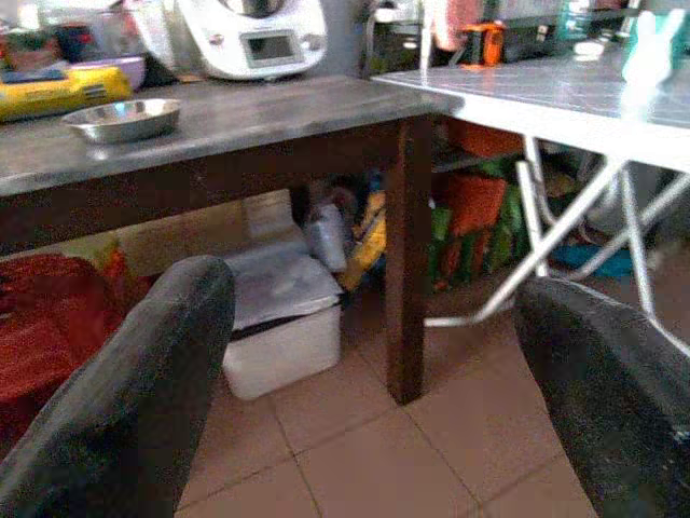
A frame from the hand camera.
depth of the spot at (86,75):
75.5 cm
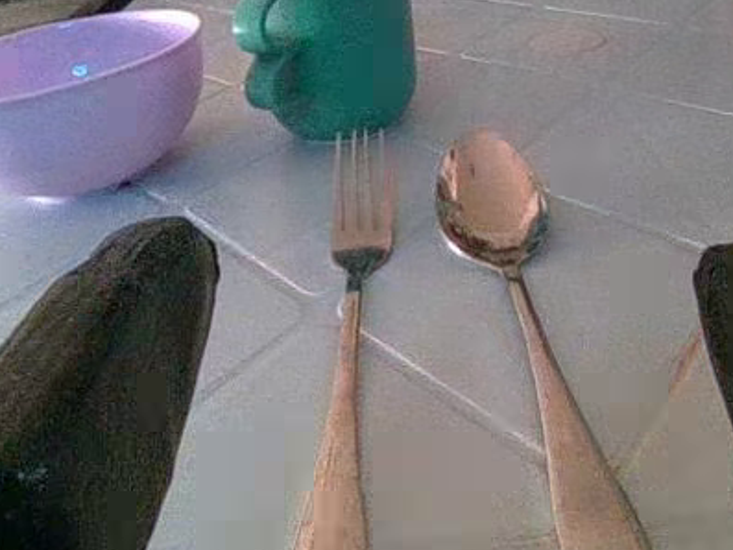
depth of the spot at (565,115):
34.8 cm
